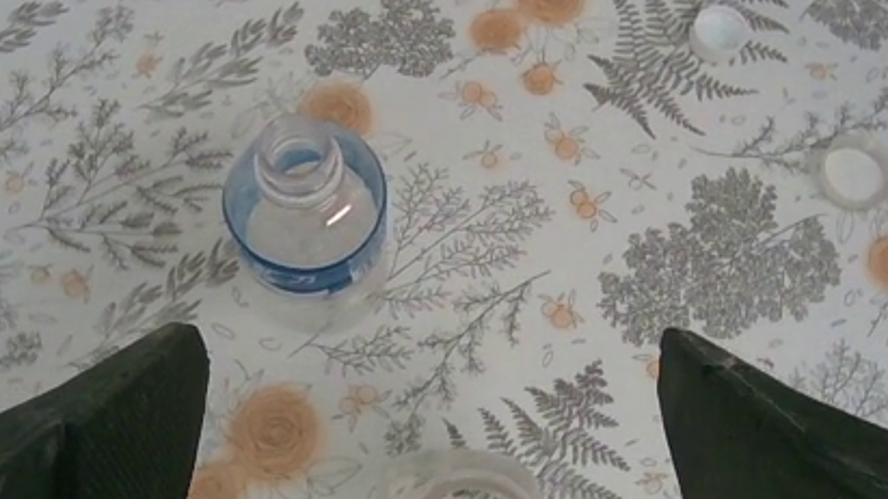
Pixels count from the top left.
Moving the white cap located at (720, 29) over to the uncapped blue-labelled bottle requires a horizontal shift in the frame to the left.
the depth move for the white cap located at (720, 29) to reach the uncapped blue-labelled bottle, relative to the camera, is closer
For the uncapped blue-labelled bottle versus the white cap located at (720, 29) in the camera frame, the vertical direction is down.
